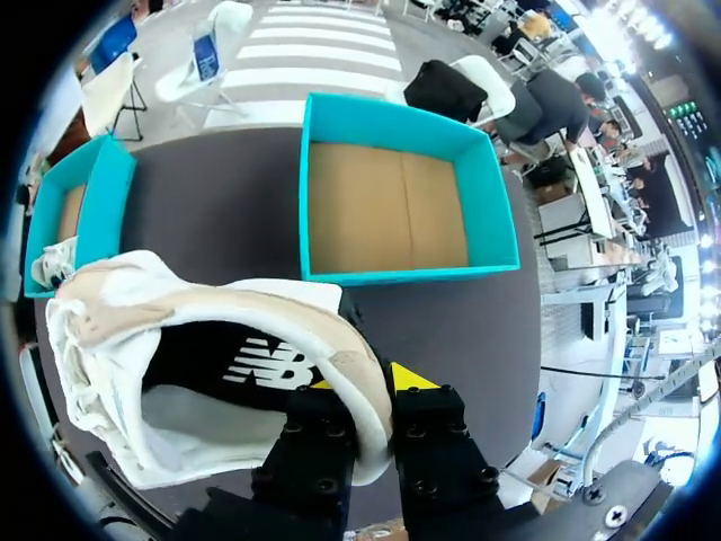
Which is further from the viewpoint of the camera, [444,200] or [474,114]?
[474,114]

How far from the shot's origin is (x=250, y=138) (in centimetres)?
37.2

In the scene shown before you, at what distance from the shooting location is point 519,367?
0.557 m

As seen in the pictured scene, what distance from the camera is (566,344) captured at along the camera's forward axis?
192.6cm

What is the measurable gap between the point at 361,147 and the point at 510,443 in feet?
3.092

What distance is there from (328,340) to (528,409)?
82.9cm

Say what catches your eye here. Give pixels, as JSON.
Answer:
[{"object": "shoe", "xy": [169, 326]}]

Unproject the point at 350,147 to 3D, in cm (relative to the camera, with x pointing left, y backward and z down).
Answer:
(5.2, -43.5, -26.8)

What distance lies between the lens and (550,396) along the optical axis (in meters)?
1.795

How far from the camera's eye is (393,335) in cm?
43.6

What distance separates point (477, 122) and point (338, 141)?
3.061 feet

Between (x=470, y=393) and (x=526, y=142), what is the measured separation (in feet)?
4.932

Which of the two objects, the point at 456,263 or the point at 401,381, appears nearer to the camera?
the point at 401,381

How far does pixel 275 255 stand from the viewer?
0.378m

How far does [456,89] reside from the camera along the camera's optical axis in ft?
2.617

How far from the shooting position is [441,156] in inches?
19.61

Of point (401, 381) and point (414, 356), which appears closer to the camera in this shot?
point (401, 381)

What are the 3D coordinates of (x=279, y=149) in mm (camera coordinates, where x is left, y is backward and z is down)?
(190, -392, -253)
